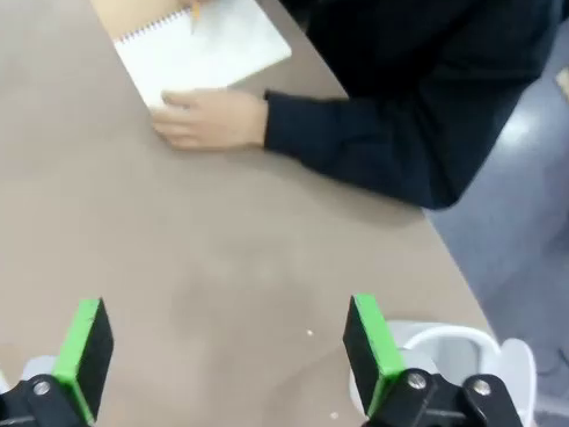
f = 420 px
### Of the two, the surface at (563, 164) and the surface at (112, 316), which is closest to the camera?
The surface at (112, 316).

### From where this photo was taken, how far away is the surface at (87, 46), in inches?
Roughly 21 in.

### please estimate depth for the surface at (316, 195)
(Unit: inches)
Roughly 21 in.

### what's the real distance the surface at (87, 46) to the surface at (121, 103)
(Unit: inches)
Roughly 5 in.

